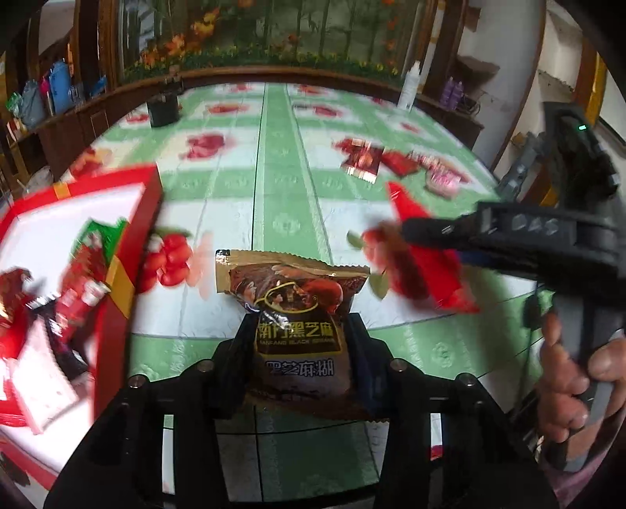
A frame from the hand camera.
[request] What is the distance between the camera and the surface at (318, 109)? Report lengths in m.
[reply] 0.444 m
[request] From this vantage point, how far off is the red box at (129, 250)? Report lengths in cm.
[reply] 13.2 cm
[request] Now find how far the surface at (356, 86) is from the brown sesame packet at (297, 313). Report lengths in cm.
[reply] 142.0 cm
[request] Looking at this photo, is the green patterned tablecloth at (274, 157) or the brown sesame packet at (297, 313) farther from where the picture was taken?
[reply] The green patterned tablecloth
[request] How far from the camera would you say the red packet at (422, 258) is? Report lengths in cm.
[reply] 14.4 cm
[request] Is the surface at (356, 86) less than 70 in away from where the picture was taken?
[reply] Yes
